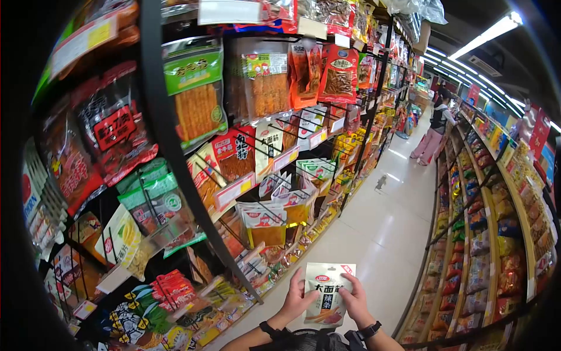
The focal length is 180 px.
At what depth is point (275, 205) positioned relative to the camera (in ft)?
2.619

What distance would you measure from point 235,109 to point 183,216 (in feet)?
1.204

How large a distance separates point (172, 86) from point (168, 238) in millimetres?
442

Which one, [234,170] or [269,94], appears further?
[234,170]

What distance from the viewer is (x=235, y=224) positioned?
716 mm

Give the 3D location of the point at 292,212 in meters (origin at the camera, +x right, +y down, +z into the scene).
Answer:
(-0.013, 0.185, 0.924)

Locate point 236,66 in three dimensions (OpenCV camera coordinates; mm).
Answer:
(-158, -301, 405)

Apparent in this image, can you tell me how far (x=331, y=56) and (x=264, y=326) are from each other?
2.960 feet

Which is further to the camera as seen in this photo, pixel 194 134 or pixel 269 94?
pixel 269 94

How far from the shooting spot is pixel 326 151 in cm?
158.4

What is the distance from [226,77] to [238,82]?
59 mm

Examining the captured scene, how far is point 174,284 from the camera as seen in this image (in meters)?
0.447

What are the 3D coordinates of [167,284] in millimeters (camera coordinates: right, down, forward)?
(-444, 374, 423)

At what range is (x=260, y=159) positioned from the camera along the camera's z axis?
27.24 inches

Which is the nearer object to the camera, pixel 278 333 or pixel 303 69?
pixel 278 333

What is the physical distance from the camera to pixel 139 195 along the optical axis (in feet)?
1.161

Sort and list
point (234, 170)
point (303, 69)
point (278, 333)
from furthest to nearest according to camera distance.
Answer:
point (234, 170), point (303, 69), point (278, 333)

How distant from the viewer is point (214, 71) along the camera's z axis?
333 millimetres

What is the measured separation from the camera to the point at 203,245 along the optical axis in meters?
0.716

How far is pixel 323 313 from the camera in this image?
1.399 ft

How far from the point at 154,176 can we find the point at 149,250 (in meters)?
0.239

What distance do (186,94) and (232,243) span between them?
0.638 m

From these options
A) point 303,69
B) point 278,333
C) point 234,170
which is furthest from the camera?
point 234,170
